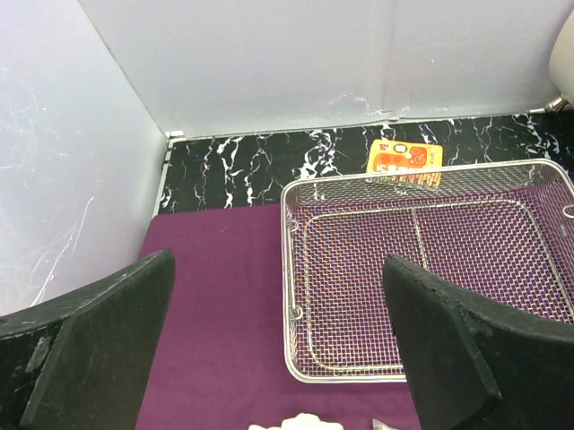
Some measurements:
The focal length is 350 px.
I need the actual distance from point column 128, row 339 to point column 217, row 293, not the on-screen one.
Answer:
38 centimetres.
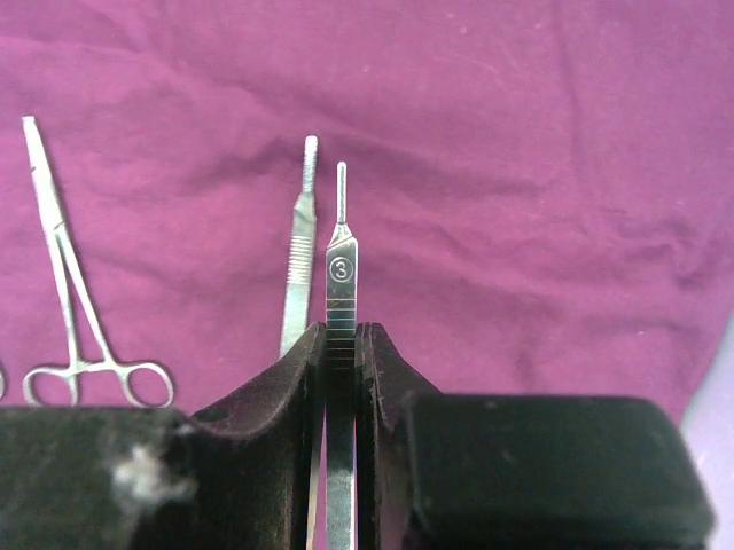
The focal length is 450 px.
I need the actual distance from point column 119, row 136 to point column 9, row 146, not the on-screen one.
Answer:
4 centimetres.
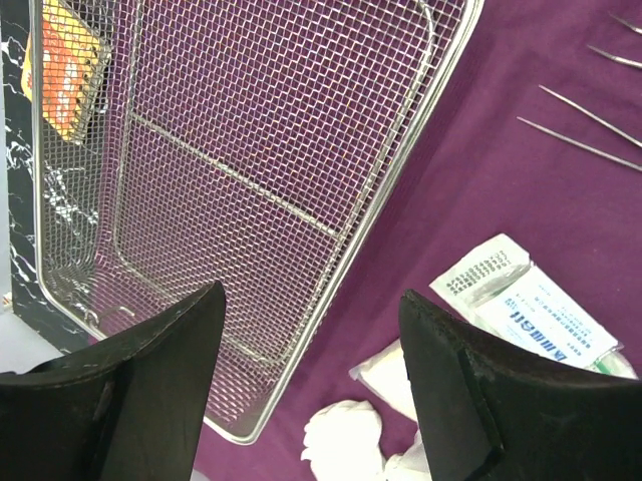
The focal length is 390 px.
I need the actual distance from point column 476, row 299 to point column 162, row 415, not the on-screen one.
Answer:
21 centimetres.
